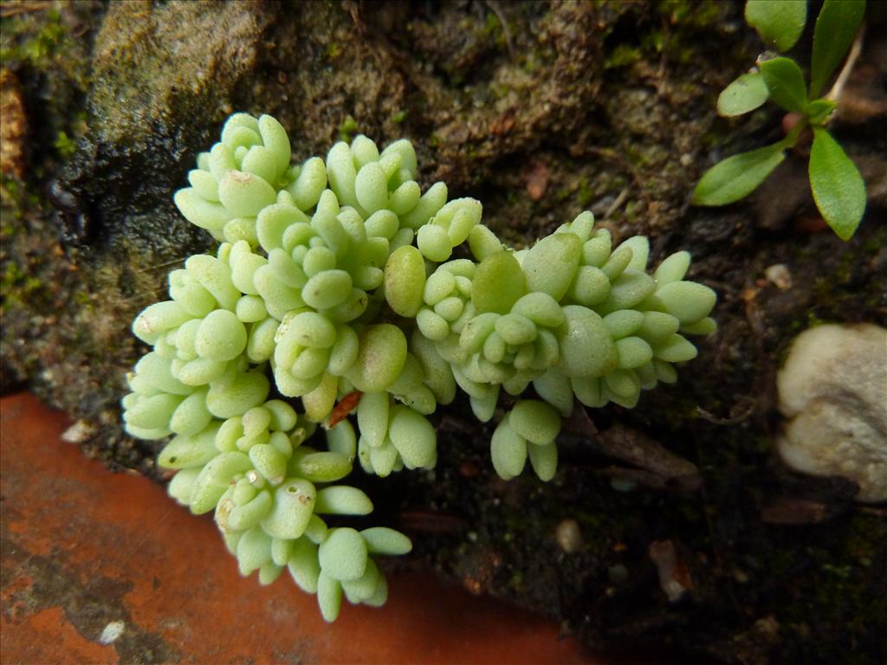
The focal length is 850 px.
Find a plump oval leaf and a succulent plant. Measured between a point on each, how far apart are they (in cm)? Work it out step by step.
Plump oval leaf: pixel (836, 184), depth ≈ 7.7 cm
Succulent plant: pixel (376, 344), depth ≈ 6.7 cm
Offset in the image plane ≈ 4.3 cm
Depth offset = 7.7 − 6.7 = 1.0 cm
Straight-line distance = √(offset in the image plane² + depth offset²) = √(4.3² + 1.0²) = 4.4 cm
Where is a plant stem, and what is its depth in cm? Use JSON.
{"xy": [847, 67], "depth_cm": 8.3}
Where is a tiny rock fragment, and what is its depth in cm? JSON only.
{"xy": [670, 569], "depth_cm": 8.4}
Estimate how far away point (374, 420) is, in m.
0.070
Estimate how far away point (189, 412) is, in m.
0.071
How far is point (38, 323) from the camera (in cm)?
8.9
